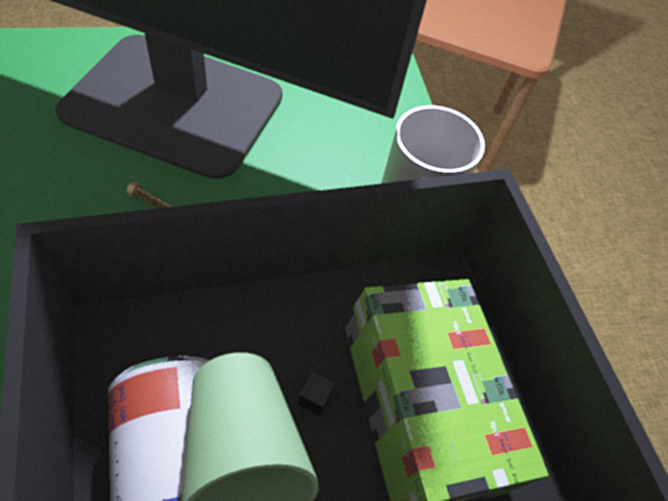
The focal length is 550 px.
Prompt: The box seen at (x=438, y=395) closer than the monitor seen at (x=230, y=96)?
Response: yes

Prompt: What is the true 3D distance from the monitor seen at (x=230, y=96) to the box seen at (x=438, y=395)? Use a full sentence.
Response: The direct distance between the monitor seen at (x=230, y=96) and the box seen at (x=438, y=395) works out to 42.8 centimetres.

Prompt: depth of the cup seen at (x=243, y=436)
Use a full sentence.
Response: From the look of it, the cup seen at (x=243, y=436) is 30.7 centimetres from the camera.

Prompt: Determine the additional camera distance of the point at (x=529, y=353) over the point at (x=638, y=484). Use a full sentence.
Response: Seen from the camera, the point at (x=529, y=353) lies further off than the point at (x=638, y=484) by about 10.9 centimetres.

